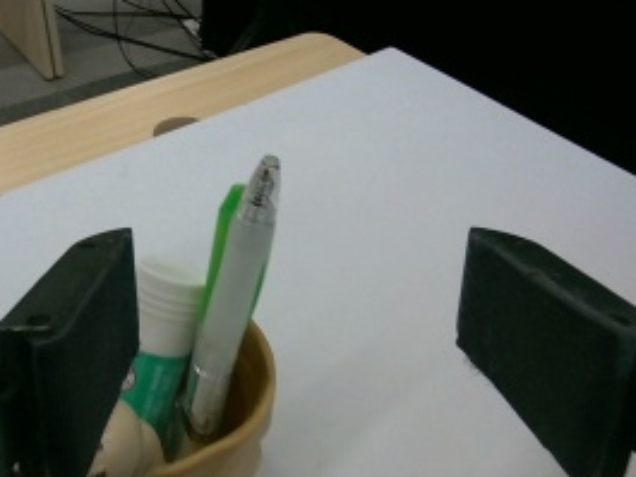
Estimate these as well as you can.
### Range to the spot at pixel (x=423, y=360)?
About 278 mm.

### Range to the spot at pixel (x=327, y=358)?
About 267 mm.

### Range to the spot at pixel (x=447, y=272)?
About 327 mm.

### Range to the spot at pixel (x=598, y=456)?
About 76 mm.

